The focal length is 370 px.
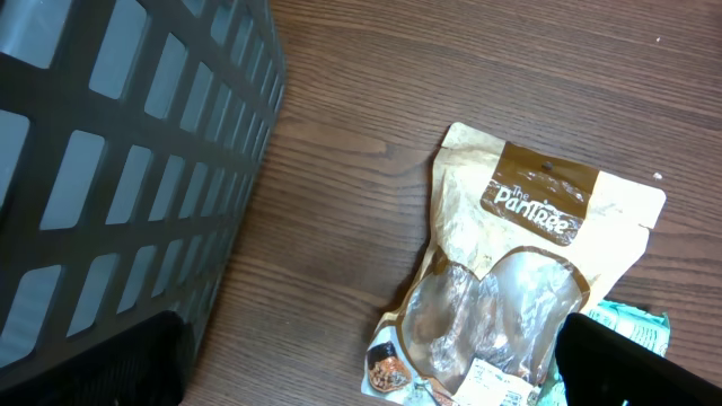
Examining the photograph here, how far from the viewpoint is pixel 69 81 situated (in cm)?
9.5

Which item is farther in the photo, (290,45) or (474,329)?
(290,45)

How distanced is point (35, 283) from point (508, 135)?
30.2cm

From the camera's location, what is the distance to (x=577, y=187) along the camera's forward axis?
0.278 m

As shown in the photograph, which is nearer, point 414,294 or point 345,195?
point 414,294

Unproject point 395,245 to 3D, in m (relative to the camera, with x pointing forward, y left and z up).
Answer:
(0.304, -0.026, -0.033)

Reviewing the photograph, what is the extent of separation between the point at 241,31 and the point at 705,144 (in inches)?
14.14

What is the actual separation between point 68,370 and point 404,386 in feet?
0.819

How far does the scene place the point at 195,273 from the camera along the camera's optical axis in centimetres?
23.1

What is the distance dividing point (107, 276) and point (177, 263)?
6.1 centimetres

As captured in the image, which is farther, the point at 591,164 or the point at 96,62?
the point at 591,164

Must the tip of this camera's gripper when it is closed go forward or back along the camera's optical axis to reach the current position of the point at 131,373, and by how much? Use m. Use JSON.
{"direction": "back", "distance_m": 0.022}

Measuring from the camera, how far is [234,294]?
309 mm

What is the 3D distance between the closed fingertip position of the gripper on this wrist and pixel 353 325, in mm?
219

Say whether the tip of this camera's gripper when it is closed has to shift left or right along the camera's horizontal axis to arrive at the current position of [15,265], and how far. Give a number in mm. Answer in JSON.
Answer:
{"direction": "left", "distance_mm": 92}

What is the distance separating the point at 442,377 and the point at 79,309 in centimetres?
22.9

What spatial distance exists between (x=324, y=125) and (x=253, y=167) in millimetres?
69

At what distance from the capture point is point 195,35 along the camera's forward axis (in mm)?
145

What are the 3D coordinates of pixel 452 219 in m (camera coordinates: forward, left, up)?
(0.275, -0.067, -0.010)

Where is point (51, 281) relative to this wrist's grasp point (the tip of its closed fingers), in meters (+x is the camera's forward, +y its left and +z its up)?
(0.016, 0.095, 0.011)

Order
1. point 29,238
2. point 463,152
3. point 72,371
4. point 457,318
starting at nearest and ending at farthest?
point 72,371, point 29,238, point 457,318, point 463,152

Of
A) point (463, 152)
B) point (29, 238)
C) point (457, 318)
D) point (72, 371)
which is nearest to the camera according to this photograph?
point (72, 371)

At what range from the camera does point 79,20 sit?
92 millimetres

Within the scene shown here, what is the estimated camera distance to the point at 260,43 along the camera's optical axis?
0.217 m

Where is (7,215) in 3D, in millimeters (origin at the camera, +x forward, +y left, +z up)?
(90, 88, -3)

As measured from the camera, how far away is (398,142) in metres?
0.306

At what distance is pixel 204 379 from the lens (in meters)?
0.309
